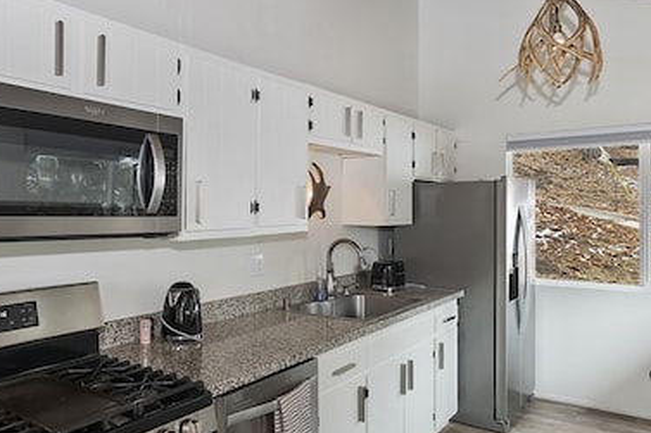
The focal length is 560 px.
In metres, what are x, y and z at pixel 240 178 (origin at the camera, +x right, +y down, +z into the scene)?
(-0.39, -0.17, 2.47)

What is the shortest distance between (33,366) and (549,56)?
296cm

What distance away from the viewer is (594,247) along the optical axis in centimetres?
471

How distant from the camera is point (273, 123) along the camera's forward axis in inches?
106

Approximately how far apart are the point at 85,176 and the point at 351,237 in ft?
8.35

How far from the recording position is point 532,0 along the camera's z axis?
15.5ft

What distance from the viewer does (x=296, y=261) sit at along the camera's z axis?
3.42m

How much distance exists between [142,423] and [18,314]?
0.68 meters

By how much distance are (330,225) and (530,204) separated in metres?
1.73

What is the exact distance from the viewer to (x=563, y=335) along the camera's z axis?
4738 mm

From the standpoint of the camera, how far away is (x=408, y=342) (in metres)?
3.23

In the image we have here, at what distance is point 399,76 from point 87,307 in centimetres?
352

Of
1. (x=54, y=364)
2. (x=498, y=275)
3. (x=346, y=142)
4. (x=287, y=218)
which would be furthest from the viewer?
(x=498, y=275)

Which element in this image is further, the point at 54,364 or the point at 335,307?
the point at 335,307

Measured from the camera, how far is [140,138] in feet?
6.14

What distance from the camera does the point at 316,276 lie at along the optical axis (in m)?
3.61

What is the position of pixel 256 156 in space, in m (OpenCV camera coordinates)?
(-0.33, -0.28, 2.56)

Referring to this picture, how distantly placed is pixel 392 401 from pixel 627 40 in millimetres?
3199

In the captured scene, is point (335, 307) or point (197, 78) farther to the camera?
point (335, 307)

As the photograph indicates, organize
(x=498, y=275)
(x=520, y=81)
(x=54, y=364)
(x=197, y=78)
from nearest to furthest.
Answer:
(x=54, y=364) → (x=197, y=78) → (x=498, y=275) → (x=520, y=81)

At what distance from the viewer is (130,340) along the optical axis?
2289 mm

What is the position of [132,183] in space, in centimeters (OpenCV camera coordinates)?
(-67, -11, 186)

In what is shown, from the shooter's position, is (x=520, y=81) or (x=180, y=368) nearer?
(x=180, y=368)
